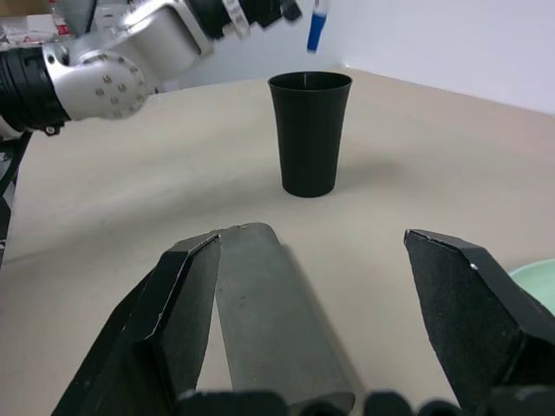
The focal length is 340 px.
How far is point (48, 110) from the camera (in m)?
0.24
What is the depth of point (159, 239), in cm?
29.9
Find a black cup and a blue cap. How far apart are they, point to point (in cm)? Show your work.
Black cup: pixel (309, 162), depth ~ 32.7 cm
Blue cap: pixel (315, 28), depth ~ 28.3 cm
Gap across the image ~ 10.6 cm
Depth gap = 32.7 - 28.3 = 4.4 cm
Total distance = sqrt(gap across the image**2 + depth gap**2) = sqrt(10.6**2 + 4.4**2) = 11.5 cm
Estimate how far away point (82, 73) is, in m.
0.23
